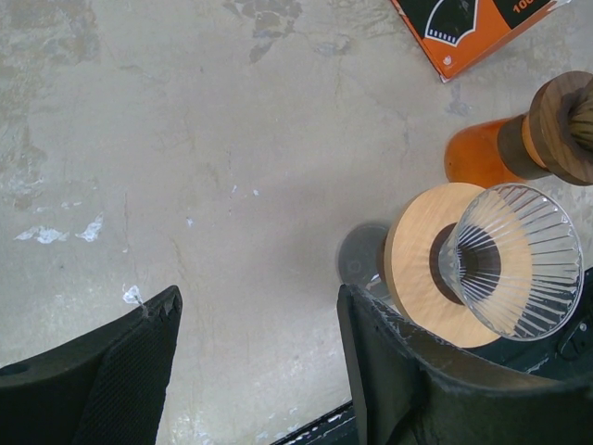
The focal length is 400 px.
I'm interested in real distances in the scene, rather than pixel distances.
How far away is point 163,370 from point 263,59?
37.3cm

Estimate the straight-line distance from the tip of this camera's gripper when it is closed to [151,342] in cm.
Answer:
4.8

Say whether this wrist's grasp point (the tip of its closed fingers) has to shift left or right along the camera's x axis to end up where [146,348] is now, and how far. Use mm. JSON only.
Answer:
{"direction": "left", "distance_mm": 30}

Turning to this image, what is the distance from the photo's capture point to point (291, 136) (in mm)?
421

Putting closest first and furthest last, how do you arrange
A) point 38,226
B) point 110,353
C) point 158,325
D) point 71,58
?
point 110,353 < point 158,325 < point 38,226 < point 71,58

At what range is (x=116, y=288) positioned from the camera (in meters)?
0.36

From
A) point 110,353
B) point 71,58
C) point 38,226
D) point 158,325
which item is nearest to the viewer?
point 110,353

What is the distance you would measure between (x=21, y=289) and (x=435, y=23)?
0.50 metres

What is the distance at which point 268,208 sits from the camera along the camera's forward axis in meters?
0.40

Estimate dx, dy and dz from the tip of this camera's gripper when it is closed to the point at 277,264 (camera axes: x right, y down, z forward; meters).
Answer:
(-0.008, 0.016, 0.251)

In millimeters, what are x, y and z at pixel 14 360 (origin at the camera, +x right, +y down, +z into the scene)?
(-239, 117, 328)

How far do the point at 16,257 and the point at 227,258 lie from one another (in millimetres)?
183

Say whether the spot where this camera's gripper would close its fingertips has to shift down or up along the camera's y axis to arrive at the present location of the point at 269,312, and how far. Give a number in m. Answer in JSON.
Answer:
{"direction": "down", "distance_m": 0.062}

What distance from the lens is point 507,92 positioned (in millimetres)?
506

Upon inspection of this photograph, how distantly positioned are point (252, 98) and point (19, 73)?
0.709ft

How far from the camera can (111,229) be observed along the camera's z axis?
36.2 cm

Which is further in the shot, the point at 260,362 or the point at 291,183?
the point at 291,183

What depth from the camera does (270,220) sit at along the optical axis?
0.40 meters

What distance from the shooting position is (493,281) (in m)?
0.29

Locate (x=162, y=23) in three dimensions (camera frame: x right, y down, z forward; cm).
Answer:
(-13.6, -20.1, 40.0)

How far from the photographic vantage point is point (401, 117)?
46.0cm

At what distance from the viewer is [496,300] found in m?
0.29

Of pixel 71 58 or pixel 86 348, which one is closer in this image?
pixel 86 348

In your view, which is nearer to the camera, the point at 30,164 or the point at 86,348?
the point at 86,348

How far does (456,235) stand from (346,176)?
19.2 cm

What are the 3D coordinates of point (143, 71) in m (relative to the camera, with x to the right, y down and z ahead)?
(-0.151, -0.148, 0.389)

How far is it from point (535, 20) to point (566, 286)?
26.6cm
